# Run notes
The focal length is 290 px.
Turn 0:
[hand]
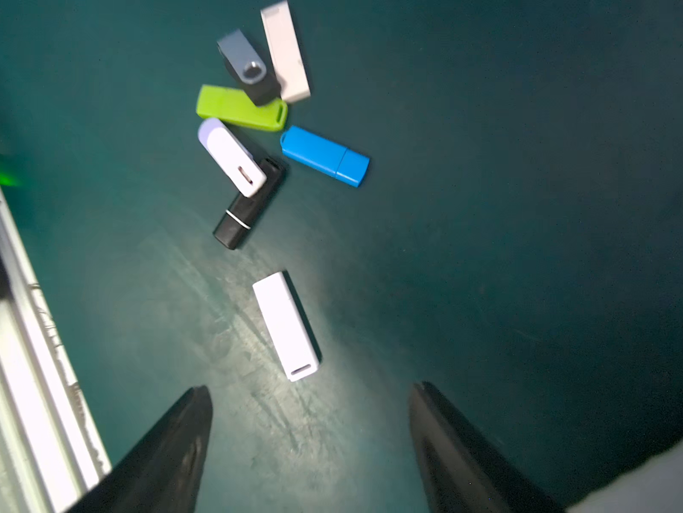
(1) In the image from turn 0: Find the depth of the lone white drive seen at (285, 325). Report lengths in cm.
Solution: 16.7
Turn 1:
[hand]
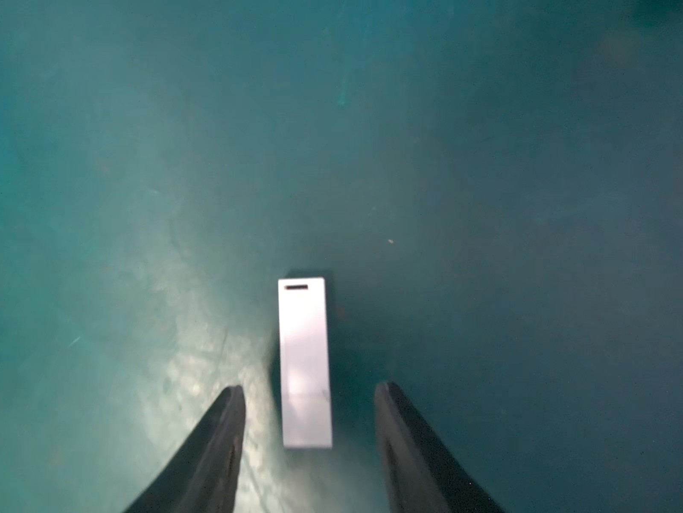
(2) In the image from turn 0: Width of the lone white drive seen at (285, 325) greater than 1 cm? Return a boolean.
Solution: True
